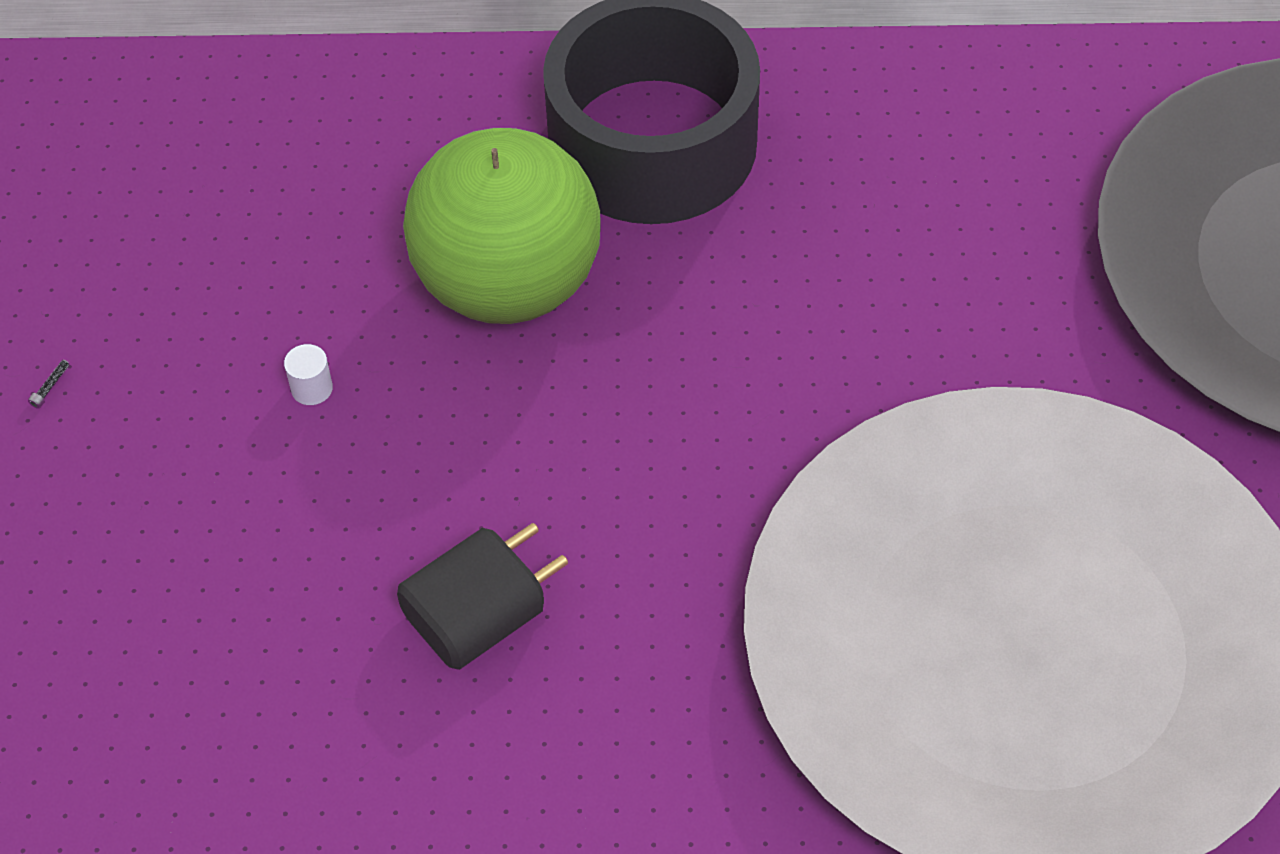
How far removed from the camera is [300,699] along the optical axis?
842 millimetres

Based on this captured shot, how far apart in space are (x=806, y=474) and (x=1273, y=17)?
147.3 cm

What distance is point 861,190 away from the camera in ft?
3.209

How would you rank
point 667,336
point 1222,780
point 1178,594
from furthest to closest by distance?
1. point 667,336
2. point 1178,594
3. point 1222,780

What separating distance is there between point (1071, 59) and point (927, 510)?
263mm

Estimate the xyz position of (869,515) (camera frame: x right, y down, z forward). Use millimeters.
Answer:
(91, 35, 872)

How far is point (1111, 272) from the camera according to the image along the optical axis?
0.925 meters

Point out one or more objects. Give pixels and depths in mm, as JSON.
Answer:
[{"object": "plate", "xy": [1022, 630], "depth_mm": 849}, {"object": "cap", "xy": [308, 374], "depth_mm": 903}]

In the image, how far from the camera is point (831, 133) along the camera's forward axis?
0.997m

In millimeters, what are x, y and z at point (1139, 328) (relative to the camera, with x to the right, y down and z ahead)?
(207, -41, 908)

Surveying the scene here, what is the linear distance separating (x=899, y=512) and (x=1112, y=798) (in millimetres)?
142

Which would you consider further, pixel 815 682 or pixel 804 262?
pixel 804 262

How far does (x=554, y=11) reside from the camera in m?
2.186

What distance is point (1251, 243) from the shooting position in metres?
0.953

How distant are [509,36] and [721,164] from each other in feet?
0.474

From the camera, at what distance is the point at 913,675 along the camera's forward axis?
0.839m

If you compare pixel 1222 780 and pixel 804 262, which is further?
pixel 804 262

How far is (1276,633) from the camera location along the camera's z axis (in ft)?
2.732
